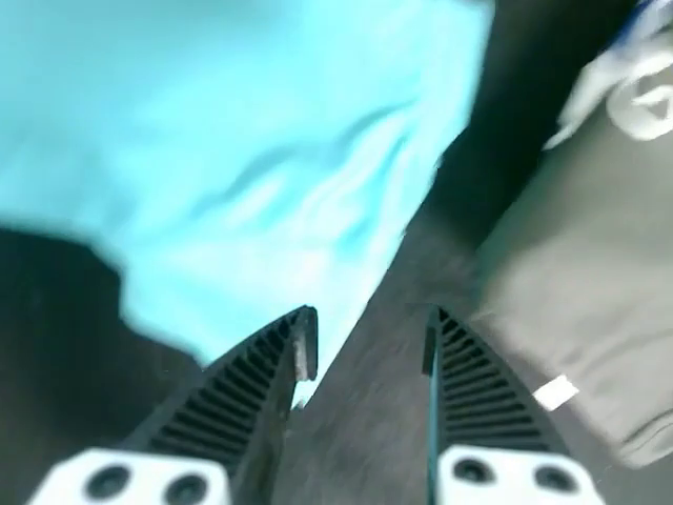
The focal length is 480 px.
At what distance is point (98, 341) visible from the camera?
262 mm

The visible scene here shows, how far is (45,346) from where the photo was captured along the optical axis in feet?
0.854

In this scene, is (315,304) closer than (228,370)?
No

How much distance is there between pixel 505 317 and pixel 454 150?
0.092m

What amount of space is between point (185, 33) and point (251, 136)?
57 mm

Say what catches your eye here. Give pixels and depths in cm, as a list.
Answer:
- folded dark grey shirt (568, 274): 19.8 cm
- teal shirt (243, 138): 24.4 cm

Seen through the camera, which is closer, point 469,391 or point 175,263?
point 469,391

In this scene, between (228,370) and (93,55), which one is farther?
(93,55)

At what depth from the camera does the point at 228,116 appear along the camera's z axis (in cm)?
24.1

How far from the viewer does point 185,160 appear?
24.4 cm

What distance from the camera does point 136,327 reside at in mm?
262

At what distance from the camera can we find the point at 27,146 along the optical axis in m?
0.239

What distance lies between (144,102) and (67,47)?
0.142 ft

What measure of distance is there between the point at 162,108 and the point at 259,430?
0.194m

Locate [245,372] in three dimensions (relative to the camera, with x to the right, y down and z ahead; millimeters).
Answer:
(-19, 28, 104)

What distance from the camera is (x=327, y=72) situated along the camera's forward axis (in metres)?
0.241

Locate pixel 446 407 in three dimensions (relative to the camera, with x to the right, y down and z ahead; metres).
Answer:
(0.022, 0.031, 0.092)

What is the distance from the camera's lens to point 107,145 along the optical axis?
9.47 inches
